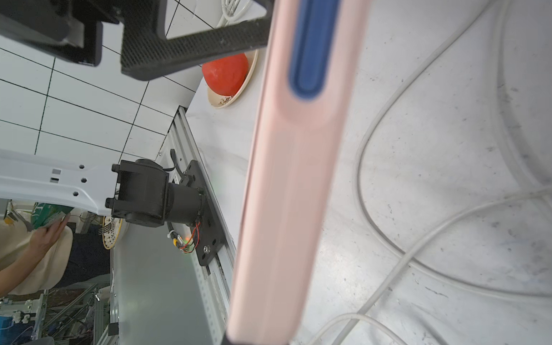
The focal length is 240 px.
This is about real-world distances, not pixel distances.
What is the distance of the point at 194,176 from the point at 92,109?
31.8 cm

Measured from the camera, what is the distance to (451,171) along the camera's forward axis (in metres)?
0.193

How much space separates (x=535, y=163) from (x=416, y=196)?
0.214 feet

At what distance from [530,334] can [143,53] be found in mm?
246

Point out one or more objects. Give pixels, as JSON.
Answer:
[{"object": "white charging cable", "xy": [361, 317]}]

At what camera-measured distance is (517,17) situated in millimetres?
191

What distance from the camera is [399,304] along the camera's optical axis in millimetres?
193

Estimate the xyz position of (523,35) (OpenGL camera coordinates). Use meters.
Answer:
(0.168, 0.086, -0.187)

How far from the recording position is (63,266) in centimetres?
107.3

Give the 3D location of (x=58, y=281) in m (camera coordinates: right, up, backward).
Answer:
(-1.092, -0.509, -1.075)

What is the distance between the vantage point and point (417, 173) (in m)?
0.208

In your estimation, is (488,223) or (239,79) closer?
(488,223)

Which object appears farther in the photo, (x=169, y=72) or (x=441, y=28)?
(x=441, y=28)

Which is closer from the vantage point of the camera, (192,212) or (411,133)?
(411,133)

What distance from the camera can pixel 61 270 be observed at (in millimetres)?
1068

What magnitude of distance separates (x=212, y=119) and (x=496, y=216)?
436 mm

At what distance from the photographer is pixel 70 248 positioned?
109.6cm

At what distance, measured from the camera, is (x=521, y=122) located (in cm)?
17.5
